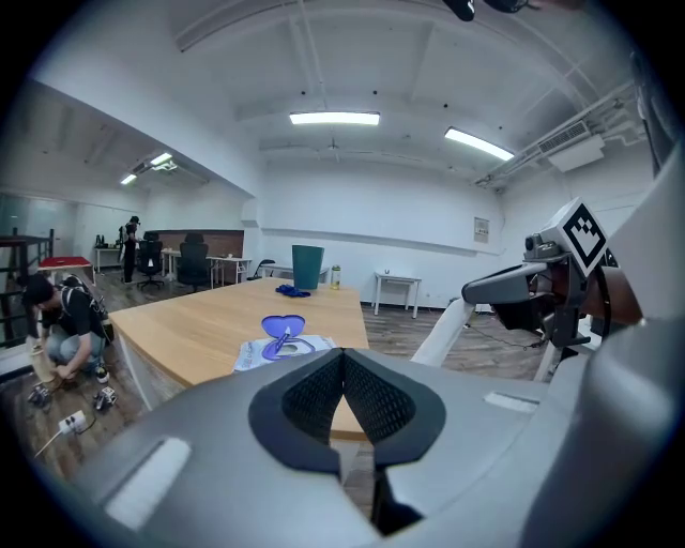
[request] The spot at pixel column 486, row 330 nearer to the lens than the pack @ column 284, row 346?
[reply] No.
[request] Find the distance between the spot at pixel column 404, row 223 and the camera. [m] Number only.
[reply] 3.06
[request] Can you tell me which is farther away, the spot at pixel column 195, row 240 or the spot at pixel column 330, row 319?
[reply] spot at pixel column 195, row 240
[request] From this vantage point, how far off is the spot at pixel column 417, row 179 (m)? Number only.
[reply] 2.96
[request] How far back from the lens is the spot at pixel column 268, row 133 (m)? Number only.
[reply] 2.47
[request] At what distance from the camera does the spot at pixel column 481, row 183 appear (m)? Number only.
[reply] 2.76
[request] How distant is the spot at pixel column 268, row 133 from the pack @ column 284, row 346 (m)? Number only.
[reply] 3.83
